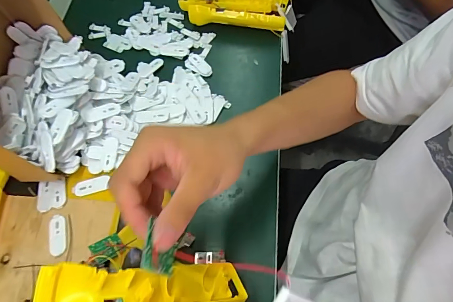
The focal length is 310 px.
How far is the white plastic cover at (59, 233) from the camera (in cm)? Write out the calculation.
Edges: (58, 214), (58, 257)
Real size ~ 5.2 cm
Size in pixels = 257 - 214 = 43 px
Distance from the camera = focal length * real size / size in pixels = 310 * 5.2 / 43 = 37.5 cm
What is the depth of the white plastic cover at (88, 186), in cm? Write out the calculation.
Edges: (71, 190), (109, 180)
Real size ~ 5.2 cm
Size in pixels = sqrt((109 - 71)**2 + (190 - 180)**2) = 39 px
Distance from the camera = focal length * real size / size in pixels = 310 * 5.2 / 39 = 41.3 cm
